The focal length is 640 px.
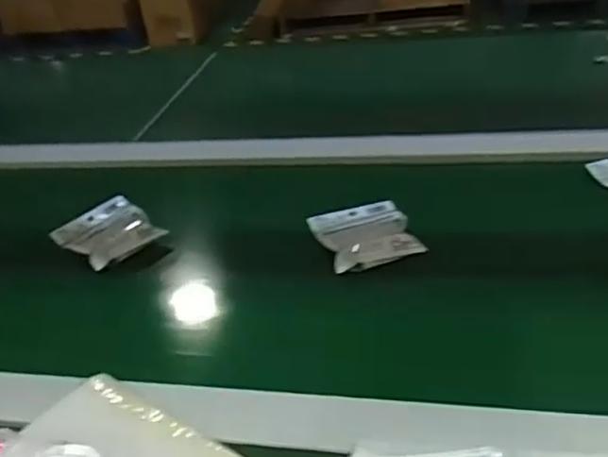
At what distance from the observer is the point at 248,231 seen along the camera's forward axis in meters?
0.987

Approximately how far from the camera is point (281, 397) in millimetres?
507

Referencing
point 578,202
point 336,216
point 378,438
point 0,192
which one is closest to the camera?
point 378,438

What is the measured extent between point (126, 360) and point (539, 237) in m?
0.678

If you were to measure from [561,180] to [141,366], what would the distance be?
0.705 meters

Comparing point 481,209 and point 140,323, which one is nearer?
point 140,323

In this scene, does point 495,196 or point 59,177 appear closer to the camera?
point 59,177

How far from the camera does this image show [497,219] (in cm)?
105.9

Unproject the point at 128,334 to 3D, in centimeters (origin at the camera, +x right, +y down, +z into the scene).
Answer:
(-21.9, 13.3, 79.6)

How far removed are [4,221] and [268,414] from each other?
1.188 ft

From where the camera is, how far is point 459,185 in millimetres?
1055

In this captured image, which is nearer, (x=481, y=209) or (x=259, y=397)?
(x=259, y=397)

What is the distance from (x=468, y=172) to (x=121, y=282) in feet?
1.919

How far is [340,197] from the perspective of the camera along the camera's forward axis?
1.060 m

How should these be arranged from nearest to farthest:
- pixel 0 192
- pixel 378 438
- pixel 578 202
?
pixel 378 438 → pixel 0 192 → pixel 578 202

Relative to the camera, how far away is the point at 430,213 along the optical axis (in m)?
1.070

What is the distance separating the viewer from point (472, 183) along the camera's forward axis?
1054 mm

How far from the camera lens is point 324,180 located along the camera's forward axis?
1.038 meters

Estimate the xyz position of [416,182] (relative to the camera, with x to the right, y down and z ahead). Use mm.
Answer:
(187, -76, 1057)

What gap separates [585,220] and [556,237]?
5.3 cm

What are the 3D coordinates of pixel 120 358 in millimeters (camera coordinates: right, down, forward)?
(-226, 160, 786)

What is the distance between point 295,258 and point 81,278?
0.382 meters

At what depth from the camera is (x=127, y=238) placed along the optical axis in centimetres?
72.6
